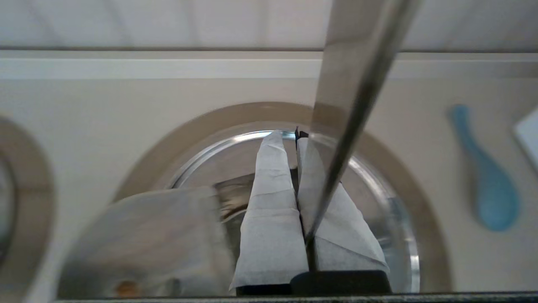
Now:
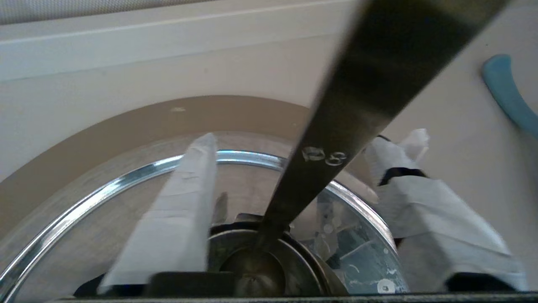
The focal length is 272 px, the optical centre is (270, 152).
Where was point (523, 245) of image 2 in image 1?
[450, 217]
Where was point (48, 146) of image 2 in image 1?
[195, 120]
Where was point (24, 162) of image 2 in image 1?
[183, 126]
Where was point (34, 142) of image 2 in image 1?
[188, 117]
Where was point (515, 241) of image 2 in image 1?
[446, 214]
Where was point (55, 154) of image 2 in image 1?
[200, 125]
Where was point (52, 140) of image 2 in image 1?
[197, 117]
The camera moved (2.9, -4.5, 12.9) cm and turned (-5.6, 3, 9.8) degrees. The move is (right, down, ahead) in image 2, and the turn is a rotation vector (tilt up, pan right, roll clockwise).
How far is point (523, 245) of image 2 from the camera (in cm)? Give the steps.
In image 1: (450, 217)
Lens distortion: small
With the camera's turn undone = (450, 217) rotated by (5.6, -3, -9.8) degrees = (434, 159)
Shift in x = 434 - 523 = -89 px
Pixels from centre = 434 - 270 = 164 px
Depth = (focal length × move right - pixels from centre × move ahead) / shift = (272 × 2.9 - 164 × 12.9) / (-89) = (788.8 - 2115.6) / (-89) = -1326.8 / (-89) = 14.9 cm
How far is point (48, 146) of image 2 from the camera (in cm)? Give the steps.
In image 1: (195, 120)
Lens distortion: small
With the camera's turn undone = (195, 120) rotated by (5.6, -3, -9.8) degrees = (171, 107)
Shift in x = 171 - 48 = 123 px
Pixels from centre = 171 - 270 = -99 px
Depth = (focal length × move right - pixels from centre × move ahead) / shift = (272 × 2.9 - (-99) × 12.9) / 123 = (788.8 - (-1277.1)) / 123 = 2065.9 / 123 = 16.8 cm
